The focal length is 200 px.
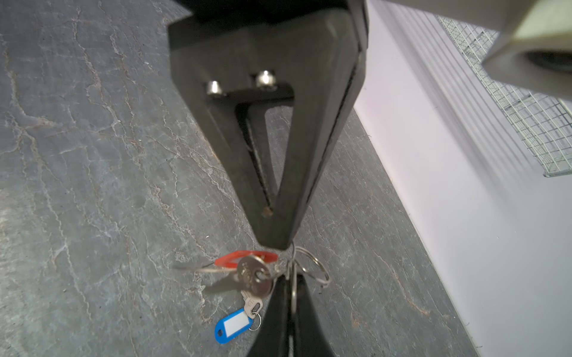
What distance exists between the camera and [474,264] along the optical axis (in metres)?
0.468

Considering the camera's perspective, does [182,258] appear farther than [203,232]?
No

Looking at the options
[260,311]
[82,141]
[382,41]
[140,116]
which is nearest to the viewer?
[260,311]

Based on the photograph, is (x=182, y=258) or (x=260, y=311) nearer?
(x=260, y=311)

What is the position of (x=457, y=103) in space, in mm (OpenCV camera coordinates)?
(384, -145, 457)

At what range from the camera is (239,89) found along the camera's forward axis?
0.233 feet

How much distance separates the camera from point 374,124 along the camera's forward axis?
0.596m

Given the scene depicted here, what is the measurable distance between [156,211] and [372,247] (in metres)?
0.387

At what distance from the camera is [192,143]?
0.996ft

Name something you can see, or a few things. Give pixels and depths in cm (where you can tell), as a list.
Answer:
- smaller key (252,304)
- blue tag (233,324): 23.4 cm
- red tag (228,259)

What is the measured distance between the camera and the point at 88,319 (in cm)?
18.5

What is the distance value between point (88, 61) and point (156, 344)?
343 millimetres

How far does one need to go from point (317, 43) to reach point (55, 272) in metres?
0.286

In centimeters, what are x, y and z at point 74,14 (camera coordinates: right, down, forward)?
(-31.0, -21.2, 28.9)

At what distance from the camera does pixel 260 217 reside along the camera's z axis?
8.7cm

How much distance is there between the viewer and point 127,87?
0.285 metres

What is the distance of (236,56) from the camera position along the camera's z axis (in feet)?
0.216

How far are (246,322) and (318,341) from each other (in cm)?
22.8
